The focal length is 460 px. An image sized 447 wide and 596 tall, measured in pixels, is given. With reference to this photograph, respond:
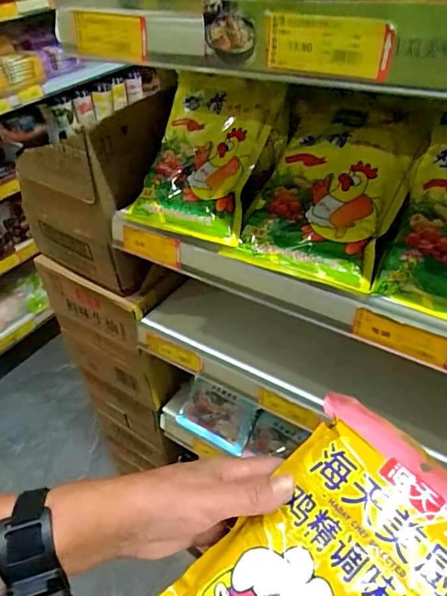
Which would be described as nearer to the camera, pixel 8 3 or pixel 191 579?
pixel 191 579

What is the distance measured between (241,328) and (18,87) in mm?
1293

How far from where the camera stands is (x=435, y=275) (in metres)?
0.441

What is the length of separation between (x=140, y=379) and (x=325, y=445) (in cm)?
59.0

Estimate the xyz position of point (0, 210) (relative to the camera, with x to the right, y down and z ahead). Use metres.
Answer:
(-0.777, -0.305, 1.604)

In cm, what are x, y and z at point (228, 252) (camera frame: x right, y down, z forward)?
(0.6, -5.5, 55.2)

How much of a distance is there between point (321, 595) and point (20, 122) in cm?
178.3

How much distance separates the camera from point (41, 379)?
179.9cm

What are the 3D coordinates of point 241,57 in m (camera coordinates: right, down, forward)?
(0.015, -0.199, 0.380)

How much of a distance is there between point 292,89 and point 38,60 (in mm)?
1297

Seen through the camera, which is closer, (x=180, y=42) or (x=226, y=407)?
(x=180, y=42)

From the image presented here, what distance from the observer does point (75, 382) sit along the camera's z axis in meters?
1.788

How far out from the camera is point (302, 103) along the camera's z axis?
54.9 centimetres

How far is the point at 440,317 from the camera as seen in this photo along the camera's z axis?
1.443 feet

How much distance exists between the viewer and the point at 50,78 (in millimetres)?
1559

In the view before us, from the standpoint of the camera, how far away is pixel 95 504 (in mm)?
322

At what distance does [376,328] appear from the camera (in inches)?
18.43

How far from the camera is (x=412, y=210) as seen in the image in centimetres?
46.0

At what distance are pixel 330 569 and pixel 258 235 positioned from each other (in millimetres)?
346

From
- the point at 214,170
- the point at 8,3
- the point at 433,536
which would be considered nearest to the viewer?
the point at 433,536

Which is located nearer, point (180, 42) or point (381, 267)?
point (180, 42)

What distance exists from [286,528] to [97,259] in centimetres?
52.5

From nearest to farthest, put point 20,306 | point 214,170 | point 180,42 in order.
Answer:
point 180,42
point 214,170
point 20,306
